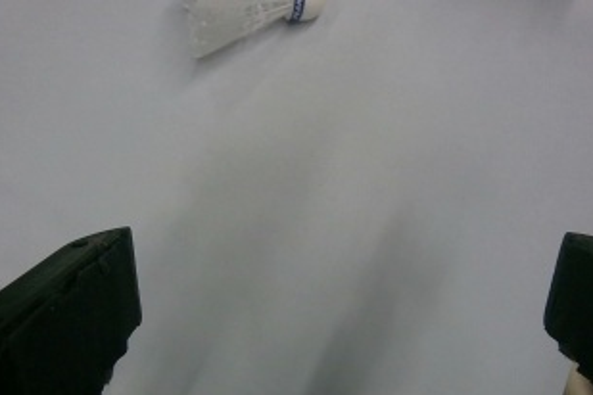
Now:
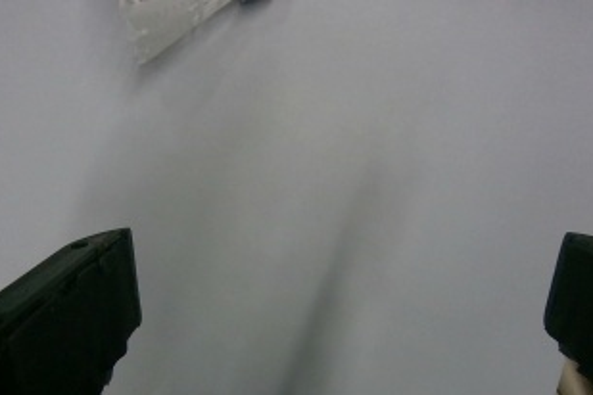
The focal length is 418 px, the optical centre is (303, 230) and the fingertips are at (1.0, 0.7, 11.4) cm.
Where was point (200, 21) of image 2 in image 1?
[250, 29]
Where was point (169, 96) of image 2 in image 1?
[216, 90]
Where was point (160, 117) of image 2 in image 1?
[204, 104]
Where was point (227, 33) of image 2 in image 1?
[272, 45]
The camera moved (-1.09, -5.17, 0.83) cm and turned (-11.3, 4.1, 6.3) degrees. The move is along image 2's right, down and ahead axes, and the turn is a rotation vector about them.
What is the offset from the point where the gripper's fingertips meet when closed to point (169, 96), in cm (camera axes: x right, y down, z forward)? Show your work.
Same point in image 1: (216, 90)
Lens distortion: small
With the camera's turn undone = (216, 90) rotated by (11.3, -4.1, -6.3) degrees = (153, 0)
Shift in y = 0 - 96 = -96 px
Pixels from centre = 0 - 230 = -230 px
Depth = (focal length * move down - pixels from centre * move ahead) / shift = (418 * (-5.17) - (-230) * 0.83) / (-96) = (-2161.06 - (-190.9)) / (-96) = -1970.16 / (-96) = 20.5 cm
Right of the camera = (x - centre x) * depth / focal length = (169 - 303) * 20.5 / 418 = -6.6 cm
Down from the camera = (y - centre y) * depth / focal length = (96 - 230) * 20.5 / 418 = -6.6 cm
Offset = (right, down, depth) - fingertips = (-6.6, -6.6, 20.5) - (1.0, 0.7, 11.4) = (-7.6, -7.3, 9.1) cm
If I closed now, would that point be between the fingertips? no
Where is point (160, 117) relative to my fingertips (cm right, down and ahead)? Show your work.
Same point in image 1: (204, 104)
Lens distortion: small
With the camera's turn undone = (204, 104) rotated by (11.3, -4.1, -6.3) degrees = (142, 18)
Shift in y = 18 - 117 = -99 px
Pixels from centre = 18 - 230 = -212 px
Depth = (focal length * move down - pixels from centre * move ahead) / shift = (418 * (-5.17) - (-212) * 0.83) / (-99) = (-2161.06 - (-175.96)) / (-99) = -1985.1 / (-99) = 20.1 cm
Right of the camera = (x - centre x) * depth / focal length = (160 - 303) * 20.1 / 418 = -6.9 cm
Down from the camera = (y - centre y) * depth / focal length = (117 - 230) * 20.1 / 418 = -5.4 cm
Offset = (right, down, depth) - fingertips = (-6.9, -5.4, 20.1) - (1.0, 0.7, 11.4) = (-7.9, -6.1, 8.7) cm
If I closed now, would that point be between the fingertips? no
